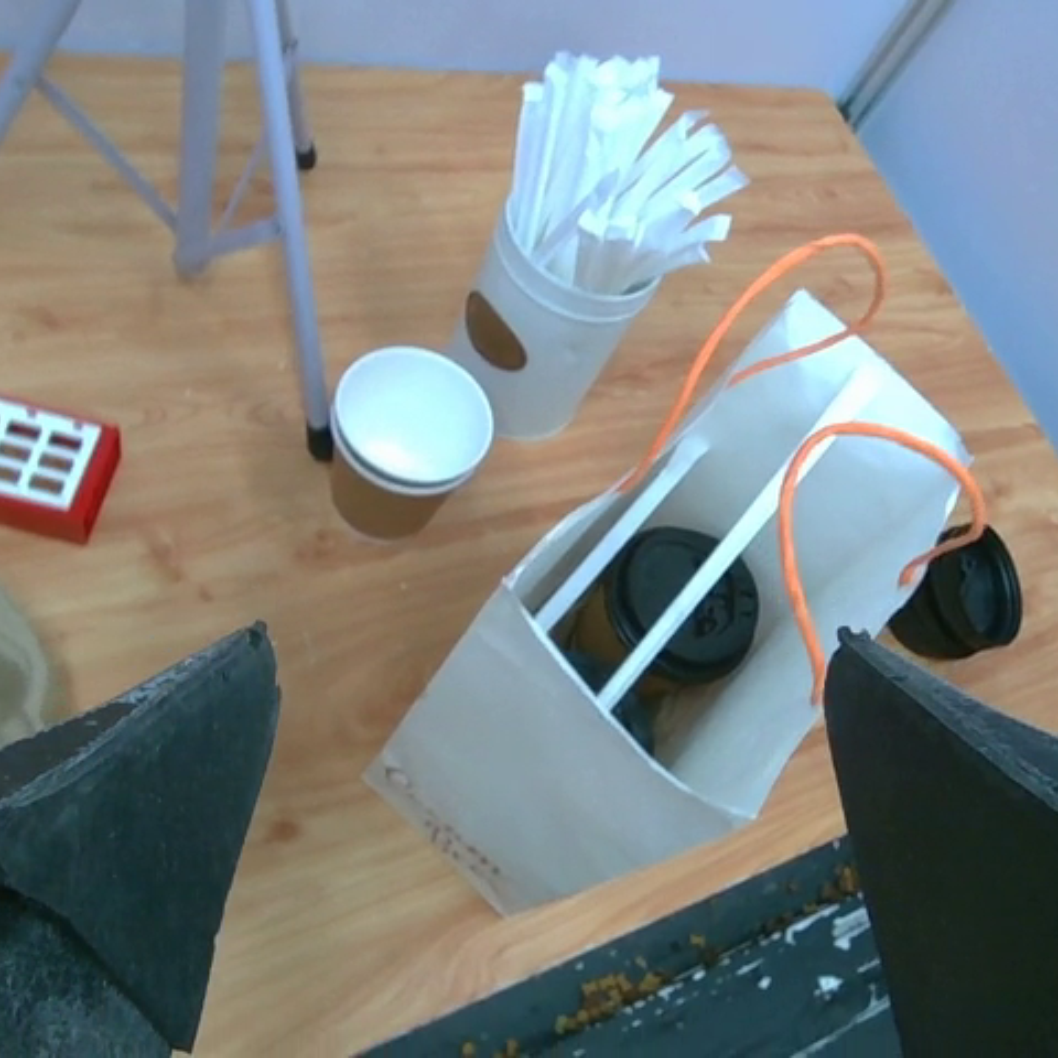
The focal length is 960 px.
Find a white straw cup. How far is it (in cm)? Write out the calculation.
Pixel: (538, 331)
Edge pixels: (465, 306), (602, 368)
Size in pixels = sqrt((602 - 465)^2 + (368 - 306)^2) = 150 px
Real size: about 9.5 cm
Distance from the camera = focal length * real size / size in pixels = 960 * 9.5 / 150 = 60.8 cm
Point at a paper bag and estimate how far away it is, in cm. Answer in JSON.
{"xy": [512, 770], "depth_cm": 38.8}
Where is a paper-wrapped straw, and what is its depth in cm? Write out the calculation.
Pixel: (655, 192)
Edge pixels: (513, 160), (736, 190)
Size in pixels = sqrt((736 - 513)^2 + (190 - 160)^2) = 225 px
Real size: about 13.0 cm
Distance from the camera = focal length * real size / size in pixels = 960 * 13.0 / 225 = 55.5 cm
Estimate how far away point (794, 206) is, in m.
0.926
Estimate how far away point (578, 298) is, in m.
0.551
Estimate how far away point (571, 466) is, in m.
0.682
